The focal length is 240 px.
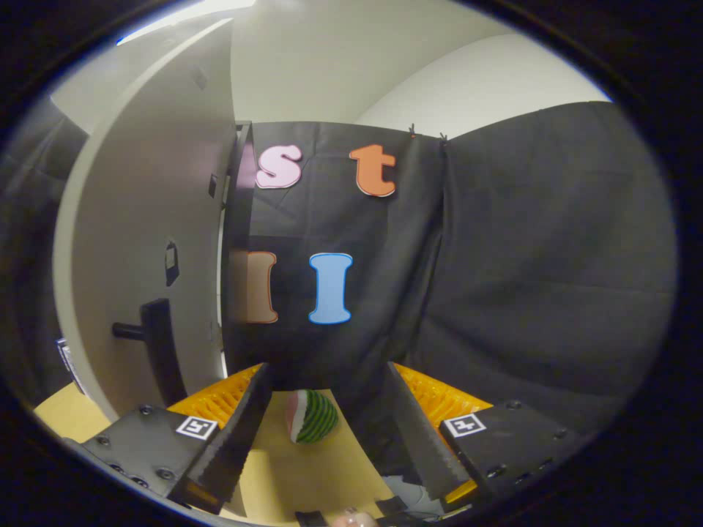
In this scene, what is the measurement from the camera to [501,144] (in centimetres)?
64.1

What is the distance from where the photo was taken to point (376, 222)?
90.6cm

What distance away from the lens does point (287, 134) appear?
0.843m

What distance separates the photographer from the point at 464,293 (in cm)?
76.8

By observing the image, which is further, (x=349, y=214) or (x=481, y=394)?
(x=349, y=214)

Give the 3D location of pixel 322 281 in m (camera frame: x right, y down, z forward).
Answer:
(-0.108, 0.077, 0.894)

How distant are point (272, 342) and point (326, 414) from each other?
41.0cm

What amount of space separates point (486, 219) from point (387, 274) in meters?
0.438

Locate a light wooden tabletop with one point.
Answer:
(299, 475)

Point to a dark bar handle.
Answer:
[160,348]

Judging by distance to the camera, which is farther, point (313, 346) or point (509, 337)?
point (313, 346)

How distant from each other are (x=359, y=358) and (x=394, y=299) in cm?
32.3

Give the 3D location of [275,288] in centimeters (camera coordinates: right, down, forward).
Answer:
(-28.8, 11.0, 87.8)

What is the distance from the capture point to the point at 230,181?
1.276 feet

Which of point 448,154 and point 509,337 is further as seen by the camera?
point 448,154

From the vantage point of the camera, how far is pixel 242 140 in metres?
0.390

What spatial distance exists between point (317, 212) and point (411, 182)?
398 millimetres

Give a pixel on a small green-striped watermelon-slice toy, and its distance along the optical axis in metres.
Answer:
(311, 416), 0.587 metres

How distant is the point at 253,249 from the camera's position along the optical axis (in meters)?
0.855

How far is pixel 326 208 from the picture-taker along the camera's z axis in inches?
34.42
